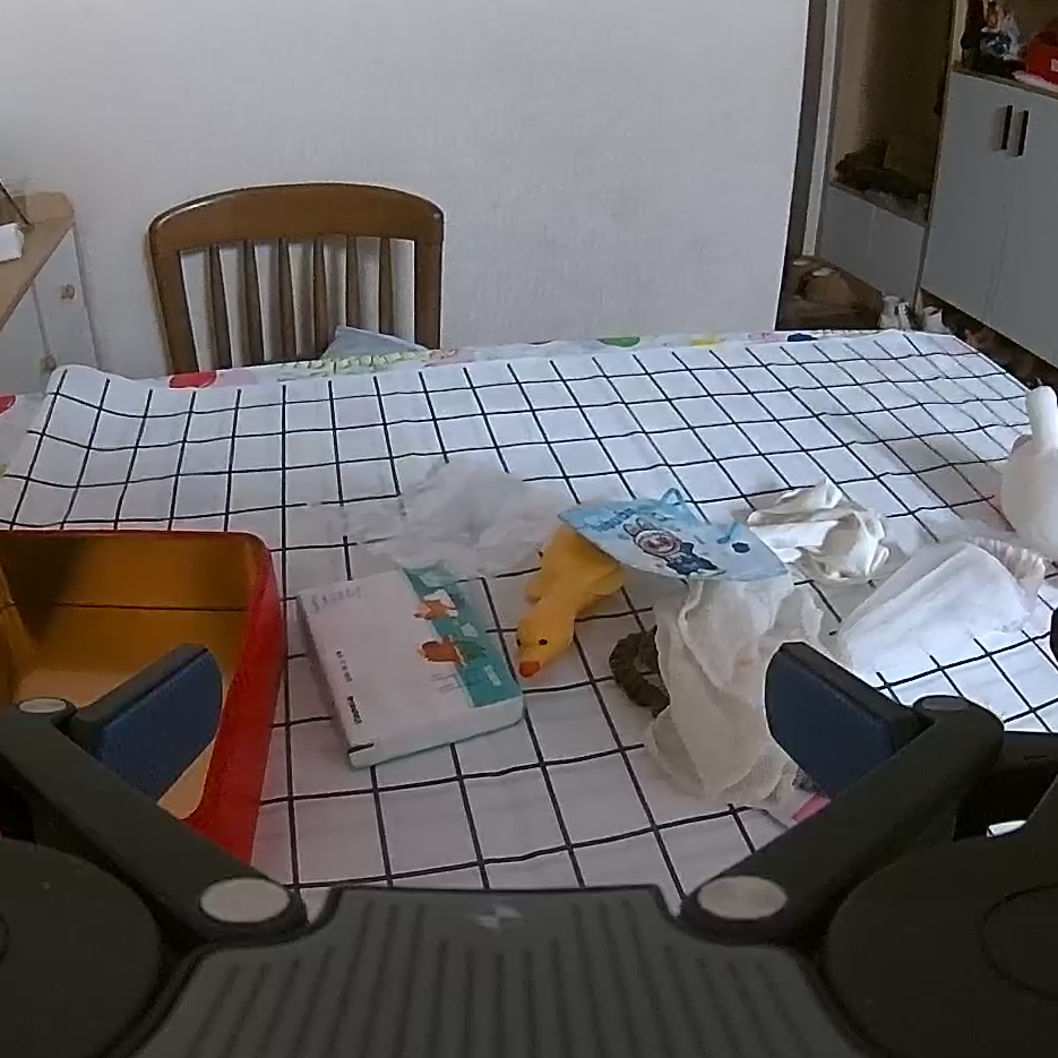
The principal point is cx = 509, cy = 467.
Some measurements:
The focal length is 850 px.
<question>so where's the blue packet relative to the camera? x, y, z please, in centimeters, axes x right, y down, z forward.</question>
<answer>(9.0, 4.6, 45.0)</answer>
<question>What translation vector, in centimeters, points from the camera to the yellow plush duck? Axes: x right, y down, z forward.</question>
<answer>(4.2, 6.7, 44.7)</answer>
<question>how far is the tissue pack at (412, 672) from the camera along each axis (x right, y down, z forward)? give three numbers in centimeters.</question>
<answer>(-3.9, 10.5, 38.9)</answer>
